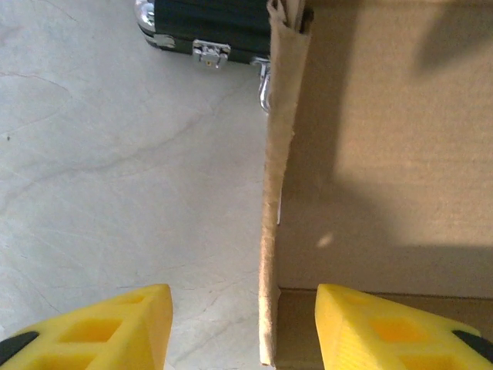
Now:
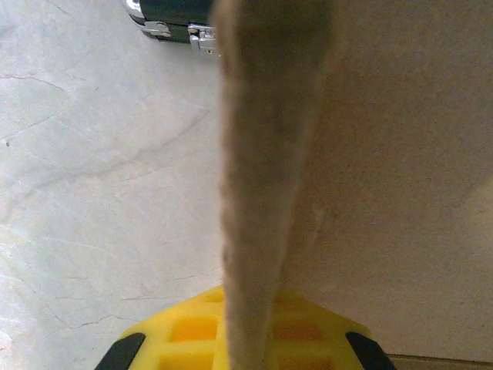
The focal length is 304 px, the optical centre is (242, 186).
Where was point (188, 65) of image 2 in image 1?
[186, 73]
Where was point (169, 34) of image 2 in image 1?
[173, 46]
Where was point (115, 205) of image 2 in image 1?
[113, 199]
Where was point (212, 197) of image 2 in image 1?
[204, 193]
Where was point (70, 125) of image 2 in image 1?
[72, 122]
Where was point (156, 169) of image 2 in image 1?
[153, 166]
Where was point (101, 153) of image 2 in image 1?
[101, 149]
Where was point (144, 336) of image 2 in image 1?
on the gripper
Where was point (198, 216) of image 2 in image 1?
[190, 210]
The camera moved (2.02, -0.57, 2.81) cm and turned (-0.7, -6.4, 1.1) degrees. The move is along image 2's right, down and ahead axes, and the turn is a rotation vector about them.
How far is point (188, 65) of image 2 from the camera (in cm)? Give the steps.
In image 1: (186, 73)
Lens distortion: small
With the camera's turn undone = (186, 73) rotated by (0.7, 6.4, -1.1) degrees = (218, 71)
Disparity in x = 218 - 188 = 30 px
Pixels from centre = 218 - 242 = -24 px
Depth = (focal length × move right - pixels from centre × move ahead) / disparity = (304 × 2.02 - (-24) × 2.81) / 30 = (614.08 - (-67.44)) / 30 = 681.52 / 30 = 22.7 cm
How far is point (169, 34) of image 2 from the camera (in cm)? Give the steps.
In image 1: (173, 46)
Lens distortion: small
With the camera's turn undone = (173, 46) rotated by (0.7, 6.4, -1.1) degrees = (205, 45)
Disparity in x = 205 - 169 = 36 px
Pixels from centre = 205 - 242 = -37 px
Depth = (focal length × move right - pixels from centre × move ahead) / disparity = (304 × 2.02 - (-37) × 2.81) / 36 = (614.08 - (-103.97)) / 36 = 718.05 / 36 = 19.9 cm
